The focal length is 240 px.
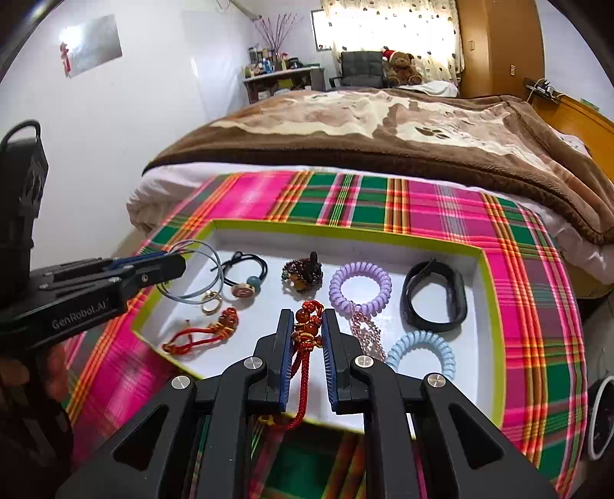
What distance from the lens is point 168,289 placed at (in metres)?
0.200

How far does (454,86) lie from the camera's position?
144.9 centimetres

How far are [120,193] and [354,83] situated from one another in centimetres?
215.9

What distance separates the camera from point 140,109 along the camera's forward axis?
3.282ft

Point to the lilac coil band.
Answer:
[361,286]

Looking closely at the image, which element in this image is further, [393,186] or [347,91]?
[347,91]

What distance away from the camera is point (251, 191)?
13.50 inches

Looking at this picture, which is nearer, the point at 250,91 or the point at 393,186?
the point at 393,186

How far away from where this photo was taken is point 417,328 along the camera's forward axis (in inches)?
6.28

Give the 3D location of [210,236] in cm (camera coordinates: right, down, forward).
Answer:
(-10.6, -2.4, 24.9)

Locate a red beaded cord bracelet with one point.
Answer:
(307, 326)

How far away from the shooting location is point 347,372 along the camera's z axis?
0.246ft

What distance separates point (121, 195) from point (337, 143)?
4.368 ft

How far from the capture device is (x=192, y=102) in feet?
4.545

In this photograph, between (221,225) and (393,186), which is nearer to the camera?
(221,225)

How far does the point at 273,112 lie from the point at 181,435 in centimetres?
107.8

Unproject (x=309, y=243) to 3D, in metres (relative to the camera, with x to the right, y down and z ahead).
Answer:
(0.004, -0.014, 0.224)

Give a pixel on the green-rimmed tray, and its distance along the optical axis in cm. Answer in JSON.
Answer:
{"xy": [486, 307], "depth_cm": 14.0}

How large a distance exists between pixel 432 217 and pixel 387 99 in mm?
1195

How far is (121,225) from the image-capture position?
43.52 inches
